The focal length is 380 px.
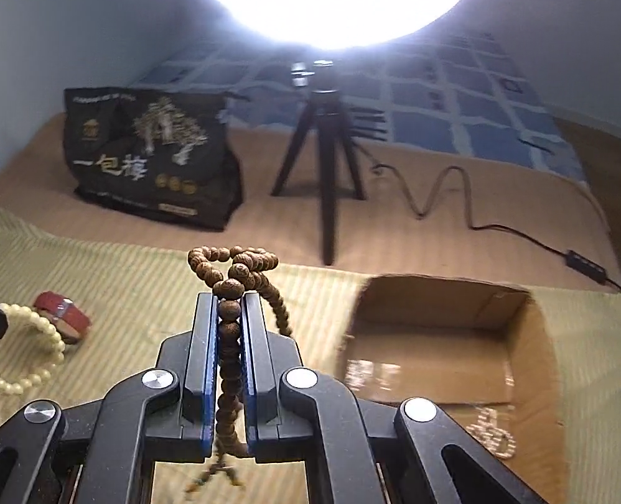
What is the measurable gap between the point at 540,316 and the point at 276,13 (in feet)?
1.10

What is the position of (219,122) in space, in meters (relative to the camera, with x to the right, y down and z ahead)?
(-0.090, -0.132, 0.365)

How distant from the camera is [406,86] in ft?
2.48

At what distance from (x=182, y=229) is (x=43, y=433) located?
0.39 metres

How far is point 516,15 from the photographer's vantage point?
1.16 metres

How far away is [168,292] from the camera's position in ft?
1.19

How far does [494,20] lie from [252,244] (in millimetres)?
1439

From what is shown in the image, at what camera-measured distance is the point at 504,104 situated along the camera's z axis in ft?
2.42

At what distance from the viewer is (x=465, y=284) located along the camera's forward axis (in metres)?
0.31

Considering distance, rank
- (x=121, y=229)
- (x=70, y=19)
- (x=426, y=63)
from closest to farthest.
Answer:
(x=121, y=229), (x=70, y=19), (x=426, y=63)

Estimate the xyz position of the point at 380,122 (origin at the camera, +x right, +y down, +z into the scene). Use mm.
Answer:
(128, -219, 636)

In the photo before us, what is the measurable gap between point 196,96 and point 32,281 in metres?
0.28

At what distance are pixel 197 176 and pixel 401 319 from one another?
25.1 centimetres

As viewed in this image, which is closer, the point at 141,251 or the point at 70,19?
the point at 141,251

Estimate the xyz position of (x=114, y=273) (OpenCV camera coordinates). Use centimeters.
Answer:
(-20.6, 2.7, 37.0)

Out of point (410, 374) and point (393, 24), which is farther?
point (410, 374)

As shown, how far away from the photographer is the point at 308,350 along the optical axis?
331 mm

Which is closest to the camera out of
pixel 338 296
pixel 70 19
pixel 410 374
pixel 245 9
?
pixel 245 9

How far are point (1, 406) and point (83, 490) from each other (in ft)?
1.10

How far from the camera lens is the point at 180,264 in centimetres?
38.7

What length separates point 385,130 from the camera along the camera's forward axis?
24.30 inches

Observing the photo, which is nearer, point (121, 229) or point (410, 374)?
point (410, 374)

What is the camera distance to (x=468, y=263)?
1.341 feet
